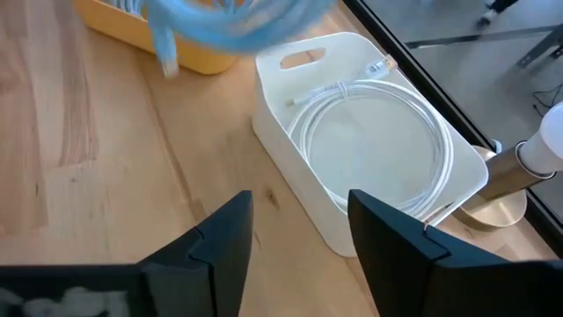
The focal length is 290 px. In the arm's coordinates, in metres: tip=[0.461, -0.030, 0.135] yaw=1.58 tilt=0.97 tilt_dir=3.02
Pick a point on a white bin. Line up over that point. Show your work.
White bin: at (369, 151)
Spot straight below the gripper: (260, 279)
Gap right in the image ≈ 0.116 m
Gap up in the image ≈ 0.139 m
Image right, in the arm's axes = (cos(yaw), sin(yaw)) = (cos(1.58), sin(1.58)) = (-0.009, 1.000)
Image up, in the arm's axes = (-sin(yaw), cos(yaw)) = (-1.000, -0.009)
Move = gap right * image right + gap up * image up = 0.116 * (-0.009, 1.000) + 0.139 * (-1.000, -0.009) = (-0.140, 0.115) m
New position = tip + move = (0.461, -0.030) + (-0.140, 0.115) = (0.321, 0.085) m
Distance to move = sqrt((-0.140)^2 + 0.115^2) = 0.181 m
Lined up already (within 0.02 m)? 0.181 >= 0.02, so no
